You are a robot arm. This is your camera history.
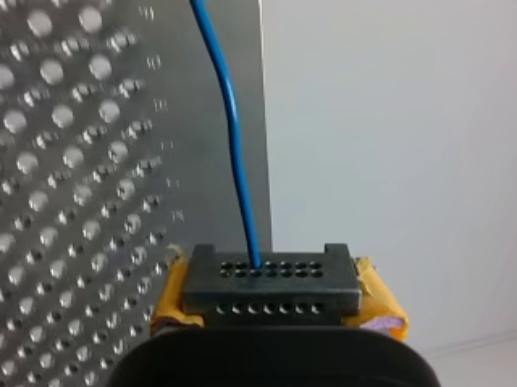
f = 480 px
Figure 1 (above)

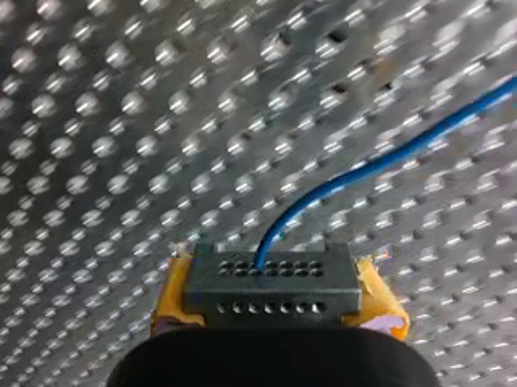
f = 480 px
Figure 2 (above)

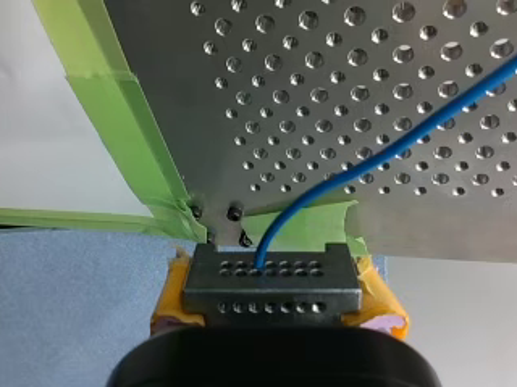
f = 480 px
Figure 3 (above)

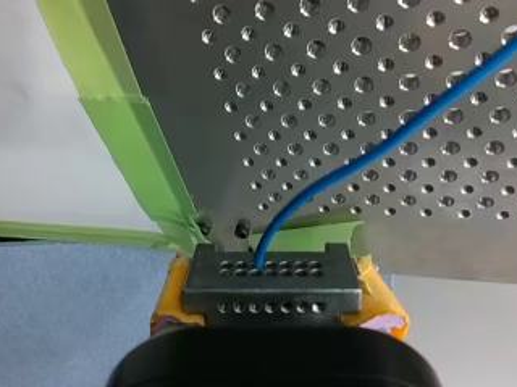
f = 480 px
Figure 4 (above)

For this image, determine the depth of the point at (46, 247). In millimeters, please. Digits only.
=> 445
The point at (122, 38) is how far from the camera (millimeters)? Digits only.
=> 250
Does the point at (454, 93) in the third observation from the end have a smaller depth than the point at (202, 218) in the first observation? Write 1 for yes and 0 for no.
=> 1
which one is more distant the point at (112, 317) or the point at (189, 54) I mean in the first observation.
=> point at (112, 317)
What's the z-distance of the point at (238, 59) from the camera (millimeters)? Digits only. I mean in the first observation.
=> 224
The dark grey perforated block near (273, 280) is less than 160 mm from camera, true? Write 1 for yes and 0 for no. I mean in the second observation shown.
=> 1
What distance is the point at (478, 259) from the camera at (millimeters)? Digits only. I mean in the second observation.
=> 221
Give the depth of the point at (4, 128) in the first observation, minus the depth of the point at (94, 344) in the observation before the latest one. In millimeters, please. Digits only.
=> -303
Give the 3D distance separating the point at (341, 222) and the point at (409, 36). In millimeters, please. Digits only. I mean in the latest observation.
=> 136
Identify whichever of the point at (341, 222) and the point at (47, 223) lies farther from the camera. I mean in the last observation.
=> point at (47, 223)
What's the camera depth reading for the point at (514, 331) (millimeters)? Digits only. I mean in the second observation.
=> 244
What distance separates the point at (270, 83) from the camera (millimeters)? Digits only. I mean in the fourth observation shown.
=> 248
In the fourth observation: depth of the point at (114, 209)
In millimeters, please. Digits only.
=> 375
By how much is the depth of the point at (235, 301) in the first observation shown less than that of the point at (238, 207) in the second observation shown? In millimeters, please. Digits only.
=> 109
